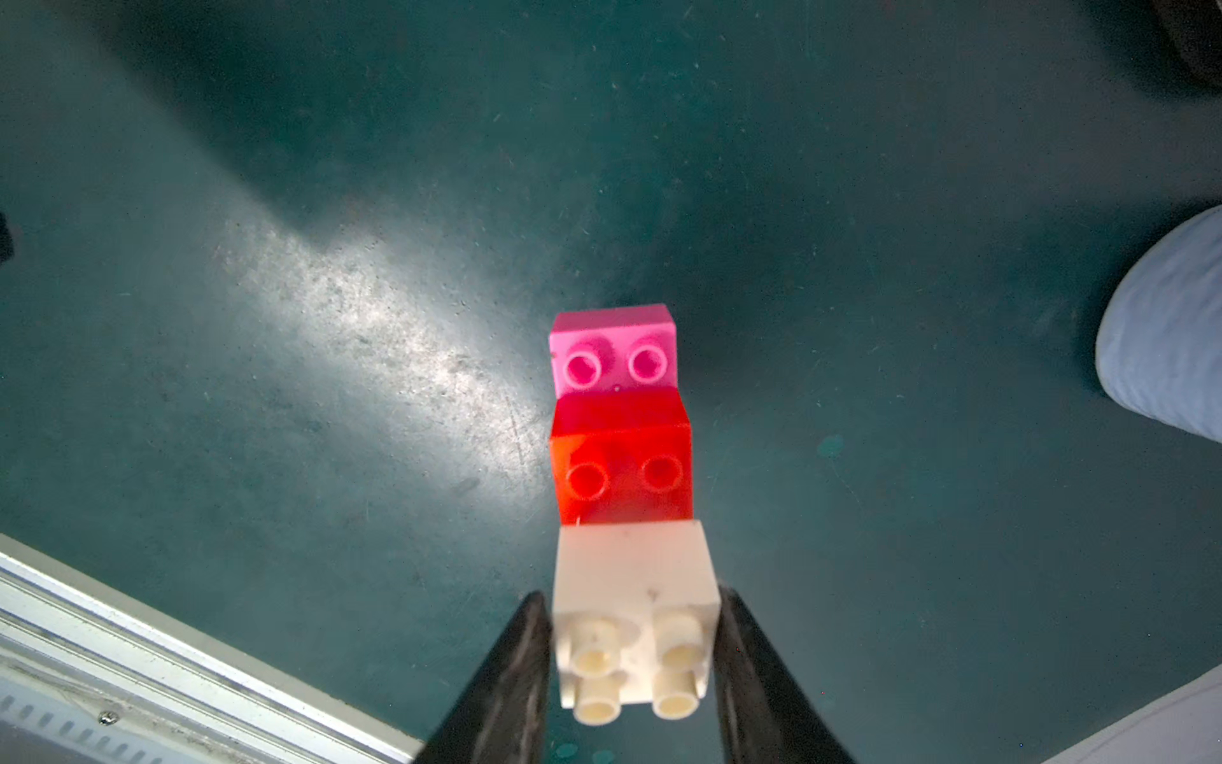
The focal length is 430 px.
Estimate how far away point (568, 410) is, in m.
0.108
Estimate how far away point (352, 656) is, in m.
0.275
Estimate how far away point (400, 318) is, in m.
0.202
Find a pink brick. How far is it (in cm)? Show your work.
Pixel: (613, 348)
Opposite edges: (551, 356), (675, 345)
Size in pixels = √((675 - 551)² + (356 - 345)²) = 124 px
Physical size ≈ 3.3 cm
Distance from the camera = focal length · physical size / size in pixels = 430 · 3.3 / 124 = 11.4 cm
